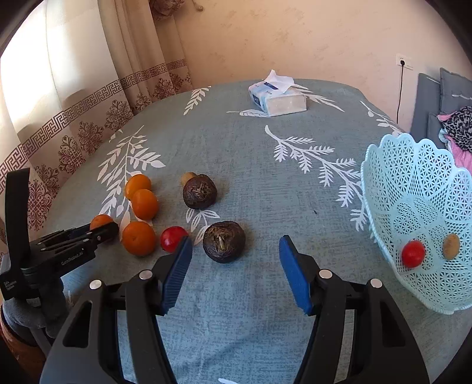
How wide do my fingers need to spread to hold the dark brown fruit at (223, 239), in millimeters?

38 millimeters

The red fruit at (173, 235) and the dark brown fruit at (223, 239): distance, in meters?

0.052 meters

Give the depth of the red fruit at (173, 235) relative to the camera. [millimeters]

166 millimeters

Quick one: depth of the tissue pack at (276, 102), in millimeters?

320 millimeters

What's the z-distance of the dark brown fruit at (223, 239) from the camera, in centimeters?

15.2 centimeters

